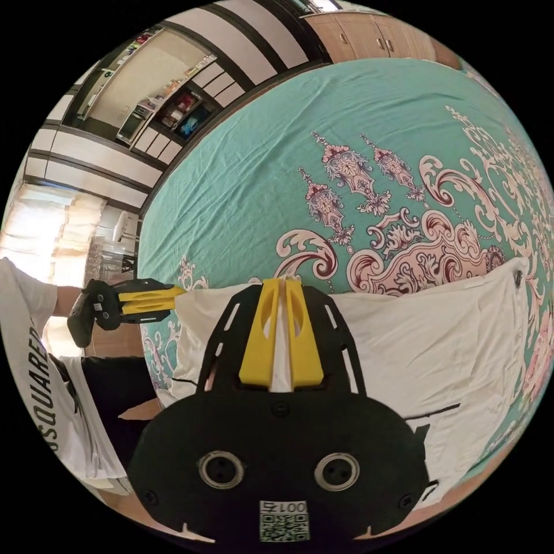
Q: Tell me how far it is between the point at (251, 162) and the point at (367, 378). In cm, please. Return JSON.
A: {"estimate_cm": 36.7}
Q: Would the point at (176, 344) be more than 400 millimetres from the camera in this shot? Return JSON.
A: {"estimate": false}
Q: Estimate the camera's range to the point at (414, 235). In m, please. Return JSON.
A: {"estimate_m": 0.135}
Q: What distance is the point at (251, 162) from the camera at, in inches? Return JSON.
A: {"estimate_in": 9.6}
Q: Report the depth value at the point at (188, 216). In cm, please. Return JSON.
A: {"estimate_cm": 31.8}
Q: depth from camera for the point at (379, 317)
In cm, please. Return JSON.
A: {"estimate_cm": 13.9}
